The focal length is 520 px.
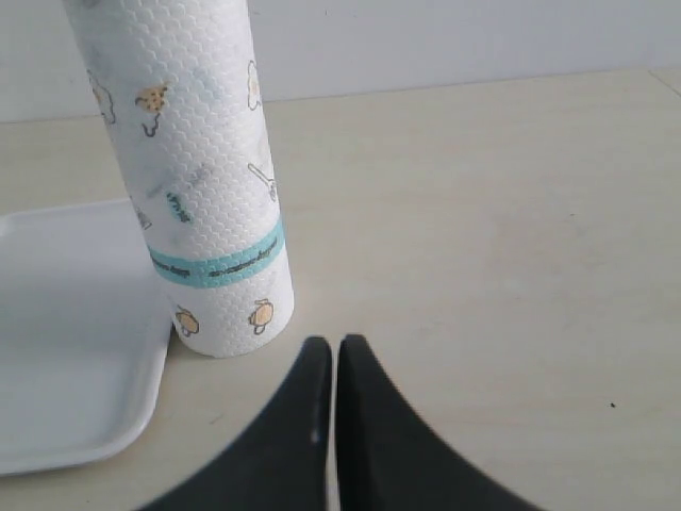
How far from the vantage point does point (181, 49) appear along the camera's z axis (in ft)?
0.751

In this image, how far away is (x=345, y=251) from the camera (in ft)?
1.359

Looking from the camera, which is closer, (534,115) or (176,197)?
(176,197)

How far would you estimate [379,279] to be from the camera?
0.384 m

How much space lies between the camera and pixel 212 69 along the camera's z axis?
24.0 cm

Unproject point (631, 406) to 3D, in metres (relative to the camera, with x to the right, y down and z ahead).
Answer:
(0.157, 0.093, 0.284)

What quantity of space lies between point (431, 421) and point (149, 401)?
0.165 meters

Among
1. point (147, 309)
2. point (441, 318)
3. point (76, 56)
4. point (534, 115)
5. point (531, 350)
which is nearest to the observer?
point (531, 350)

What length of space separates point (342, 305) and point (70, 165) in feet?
1.272

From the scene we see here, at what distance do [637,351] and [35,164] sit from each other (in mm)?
606

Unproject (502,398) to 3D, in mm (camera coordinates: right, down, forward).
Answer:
(92, 93, 296)

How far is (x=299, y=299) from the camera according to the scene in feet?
1.233

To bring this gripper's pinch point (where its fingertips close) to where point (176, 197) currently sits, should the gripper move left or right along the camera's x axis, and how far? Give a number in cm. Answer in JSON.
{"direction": "left", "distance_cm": 8.2}

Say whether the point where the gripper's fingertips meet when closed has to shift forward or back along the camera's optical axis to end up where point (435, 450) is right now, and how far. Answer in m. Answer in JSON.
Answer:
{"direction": "back", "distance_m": 0.047}

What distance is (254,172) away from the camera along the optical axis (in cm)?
28.1

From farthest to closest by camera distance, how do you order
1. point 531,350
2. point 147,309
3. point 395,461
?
point 147,309, point 531,350, point 395,461

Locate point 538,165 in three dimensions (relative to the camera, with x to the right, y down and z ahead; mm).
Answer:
(185, -62, 487)

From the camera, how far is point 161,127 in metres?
0.245

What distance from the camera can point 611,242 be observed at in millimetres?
392

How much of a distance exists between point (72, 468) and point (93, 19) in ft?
0.760

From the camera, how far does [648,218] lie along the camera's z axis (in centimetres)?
40.9

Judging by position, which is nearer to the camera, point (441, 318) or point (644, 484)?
point (644, 484)

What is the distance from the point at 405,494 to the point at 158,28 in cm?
21.4

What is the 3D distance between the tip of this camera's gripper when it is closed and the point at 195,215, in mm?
176

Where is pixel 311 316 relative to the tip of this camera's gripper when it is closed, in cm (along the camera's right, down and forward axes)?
(-1.9, 2.6, 24.1)

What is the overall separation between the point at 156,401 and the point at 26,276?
191 millimetres

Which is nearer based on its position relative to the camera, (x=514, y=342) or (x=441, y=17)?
(x=514, y=342)
